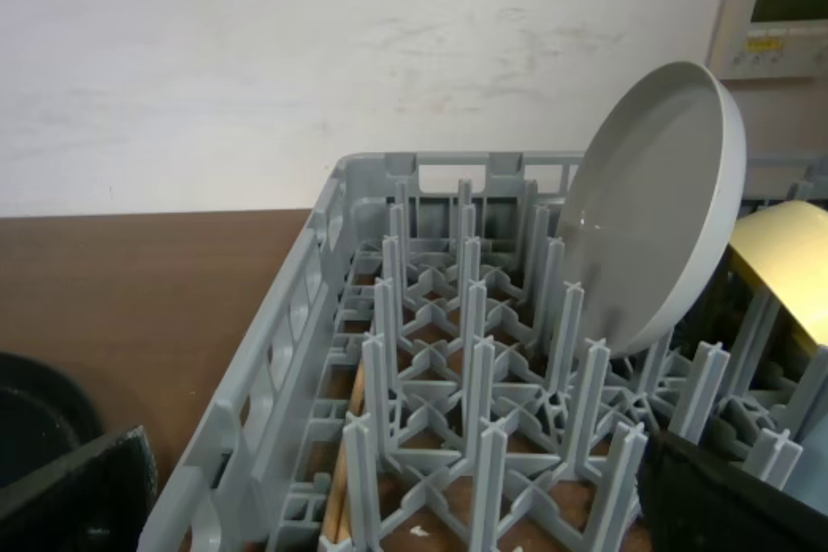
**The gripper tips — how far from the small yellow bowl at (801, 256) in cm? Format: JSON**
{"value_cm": 28.0}

